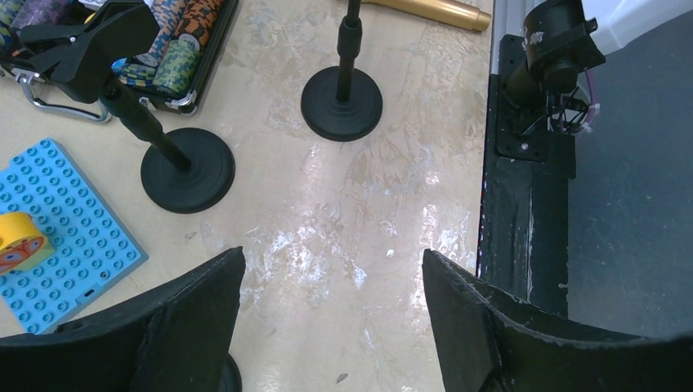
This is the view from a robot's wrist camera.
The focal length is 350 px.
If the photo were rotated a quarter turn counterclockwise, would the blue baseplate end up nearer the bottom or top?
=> Bottom
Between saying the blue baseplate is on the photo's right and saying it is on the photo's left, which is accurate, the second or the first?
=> The second
